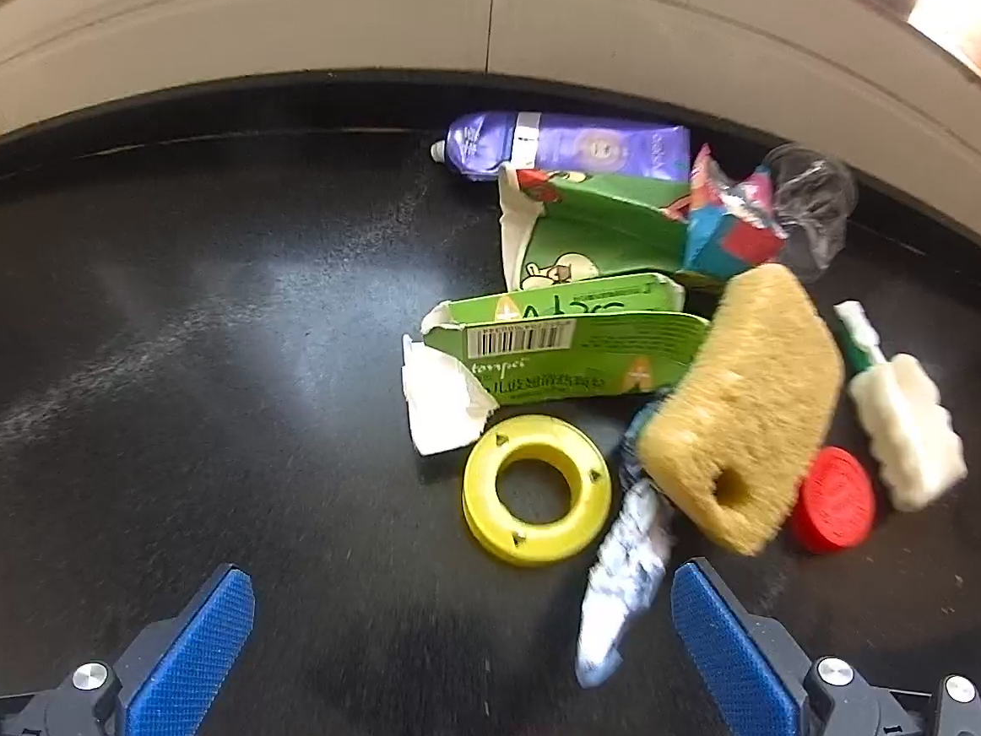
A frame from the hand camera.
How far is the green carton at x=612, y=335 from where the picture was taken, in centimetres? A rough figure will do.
20 cm
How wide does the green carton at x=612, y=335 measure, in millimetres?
49 mm
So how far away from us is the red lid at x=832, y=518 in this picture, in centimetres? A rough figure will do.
19 cm
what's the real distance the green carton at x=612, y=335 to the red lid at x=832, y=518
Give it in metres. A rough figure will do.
0.14 m
